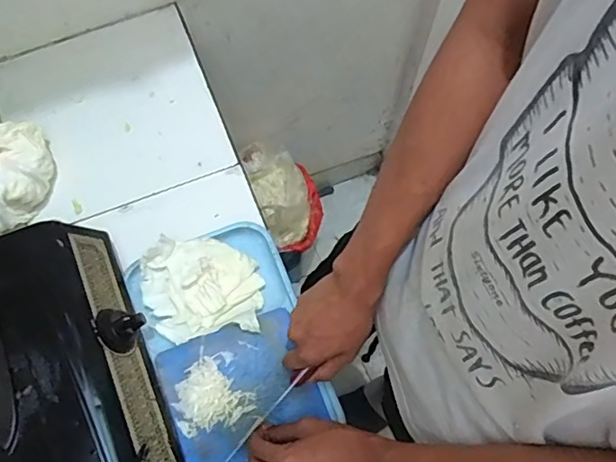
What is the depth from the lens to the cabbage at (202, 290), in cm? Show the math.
Opposite edges: (140, 286), (264, 286)
Physical span parallel to the image plane ≈ 15.1 cm
Span in pixels = 264 - 140 = 124 px
Focal length ≈ 540 px
Depth = focal length · physical span / span in pixels = 540 · 15.1 / 124 = 65.8 cm
